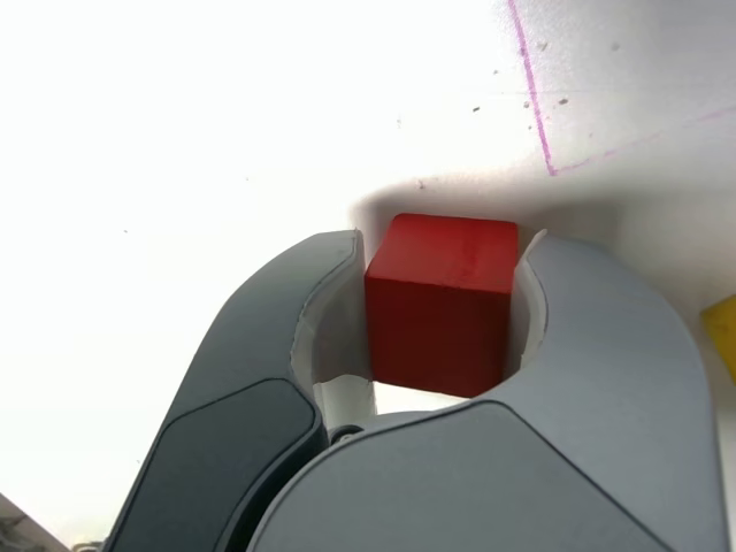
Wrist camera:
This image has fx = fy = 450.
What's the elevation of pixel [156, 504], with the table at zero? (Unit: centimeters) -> 11.2
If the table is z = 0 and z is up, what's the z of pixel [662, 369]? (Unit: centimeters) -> 7.8
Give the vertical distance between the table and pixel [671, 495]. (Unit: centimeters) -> 9.8
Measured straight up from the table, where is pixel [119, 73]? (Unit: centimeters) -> 0.0
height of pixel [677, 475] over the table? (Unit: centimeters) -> 9.6
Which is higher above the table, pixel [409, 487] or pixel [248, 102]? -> pixel [409, 487]
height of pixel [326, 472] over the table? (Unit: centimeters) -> 10.5
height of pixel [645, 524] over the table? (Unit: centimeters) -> 10.2
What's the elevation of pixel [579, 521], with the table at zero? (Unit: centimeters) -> 10.4
